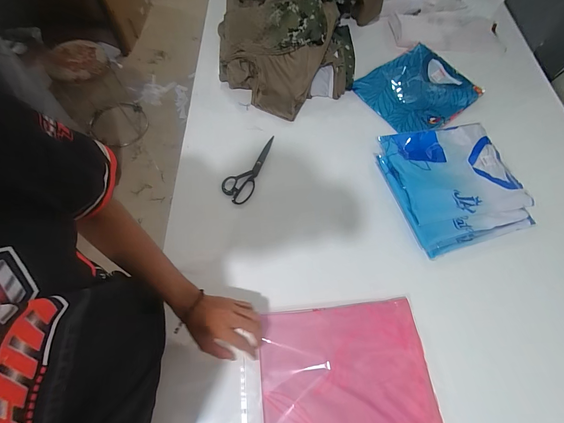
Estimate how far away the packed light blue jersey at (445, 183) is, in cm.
69.9
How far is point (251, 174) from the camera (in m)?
0.679
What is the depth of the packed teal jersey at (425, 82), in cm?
82.1
